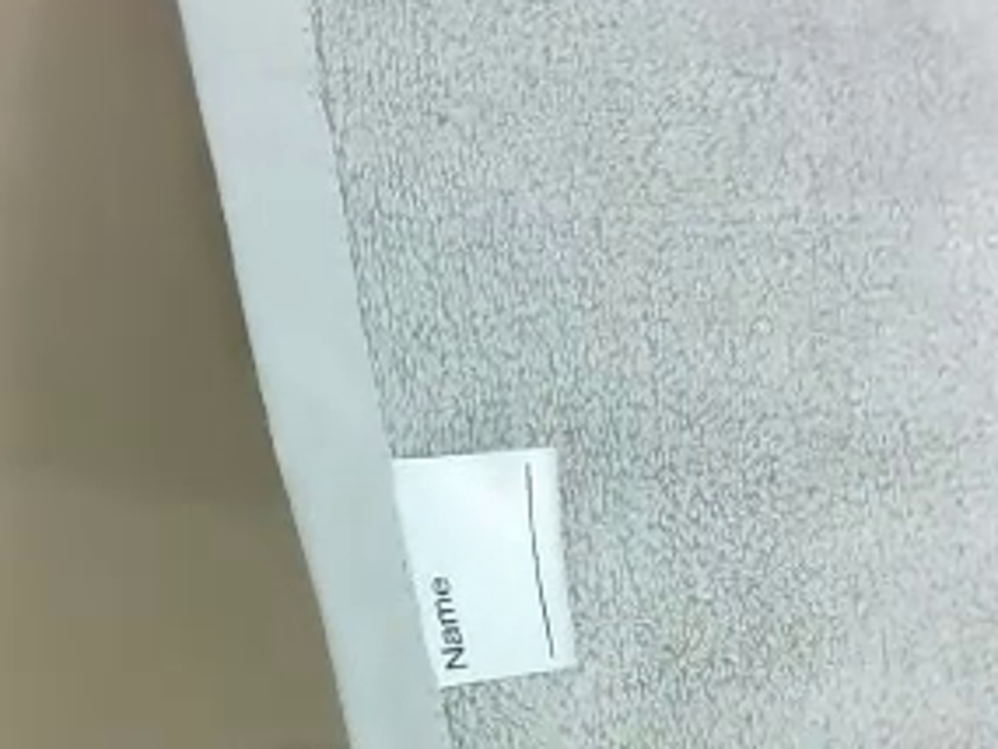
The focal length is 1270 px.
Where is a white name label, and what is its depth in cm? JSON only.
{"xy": [477, 561], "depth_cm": 21.4}
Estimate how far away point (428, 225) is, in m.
0.204
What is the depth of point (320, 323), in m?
0.205
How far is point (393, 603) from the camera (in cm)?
21.1
